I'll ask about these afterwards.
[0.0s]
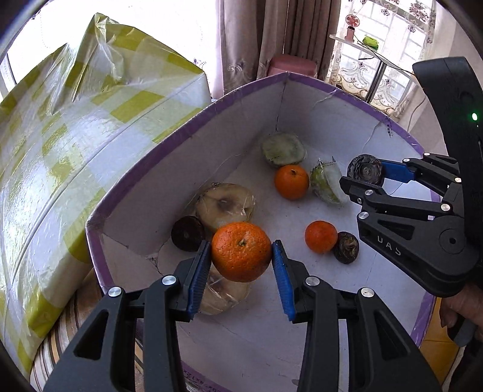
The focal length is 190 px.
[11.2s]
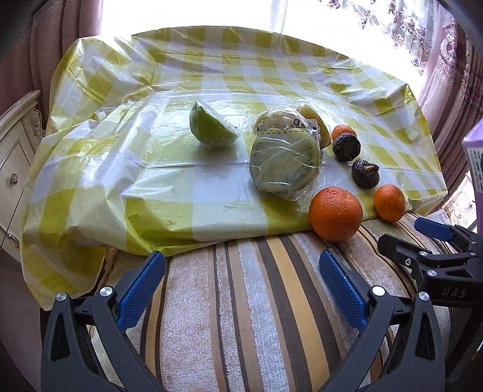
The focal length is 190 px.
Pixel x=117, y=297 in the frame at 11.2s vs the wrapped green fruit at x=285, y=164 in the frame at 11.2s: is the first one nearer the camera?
Yes
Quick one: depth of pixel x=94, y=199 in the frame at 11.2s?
0.107 m from the camera.
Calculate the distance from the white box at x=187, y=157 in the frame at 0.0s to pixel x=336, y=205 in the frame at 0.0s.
I get 0.202 m.
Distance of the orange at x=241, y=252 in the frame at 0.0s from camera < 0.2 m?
Yes
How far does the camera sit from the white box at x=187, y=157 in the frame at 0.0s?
Depth: 0.162 m.
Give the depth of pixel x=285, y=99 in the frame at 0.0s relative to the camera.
The depth is 0.253 m.
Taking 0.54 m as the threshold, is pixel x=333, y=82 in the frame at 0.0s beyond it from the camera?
Yes
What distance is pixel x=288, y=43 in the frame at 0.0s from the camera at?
About 0.983 m.
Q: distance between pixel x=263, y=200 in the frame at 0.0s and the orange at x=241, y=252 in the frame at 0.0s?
Best guess: 0.138 m.
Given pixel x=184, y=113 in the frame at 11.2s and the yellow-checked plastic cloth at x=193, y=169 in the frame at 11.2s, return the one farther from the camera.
pixel x=184, y=113 in the frame at 11.2s
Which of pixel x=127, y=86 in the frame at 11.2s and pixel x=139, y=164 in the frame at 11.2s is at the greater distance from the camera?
pixel x=127, y=86 in the frame at 11.2s
